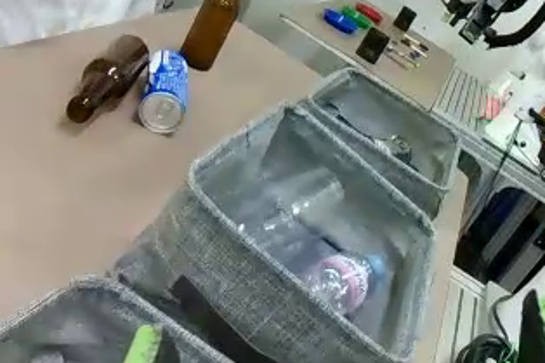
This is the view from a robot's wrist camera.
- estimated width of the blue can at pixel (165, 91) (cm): 5.2
